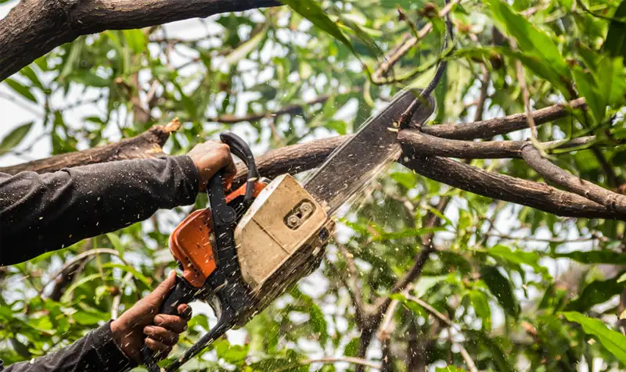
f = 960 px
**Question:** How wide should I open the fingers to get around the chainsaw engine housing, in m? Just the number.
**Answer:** 0.20

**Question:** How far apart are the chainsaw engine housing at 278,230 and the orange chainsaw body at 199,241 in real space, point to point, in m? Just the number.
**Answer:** 0.15

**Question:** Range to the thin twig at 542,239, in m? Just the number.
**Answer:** 2.40

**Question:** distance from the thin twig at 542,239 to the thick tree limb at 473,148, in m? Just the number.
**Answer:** 0.76

